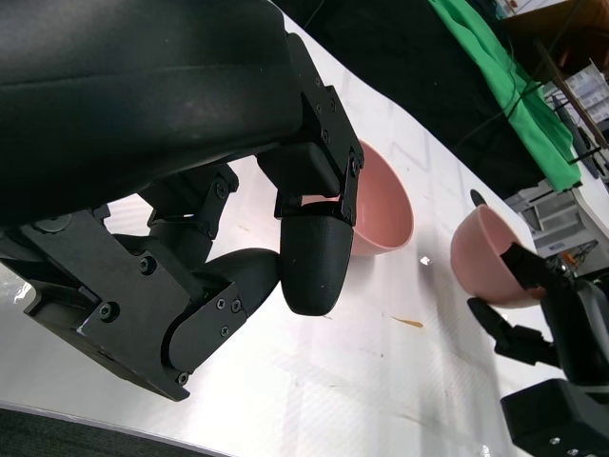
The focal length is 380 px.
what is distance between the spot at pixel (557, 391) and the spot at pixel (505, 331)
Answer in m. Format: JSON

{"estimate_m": 0.140}

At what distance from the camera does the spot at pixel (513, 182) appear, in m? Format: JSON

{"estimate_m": 1.029}

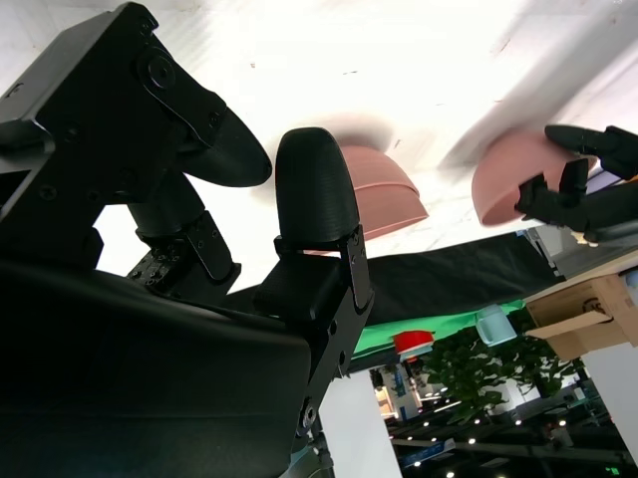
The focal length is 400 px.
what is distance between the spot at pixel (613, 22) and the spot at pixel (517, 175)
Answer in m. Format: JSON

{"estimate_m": 0.132}

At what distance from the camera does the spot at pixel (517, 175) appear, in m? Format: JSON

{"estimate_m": 0.361}

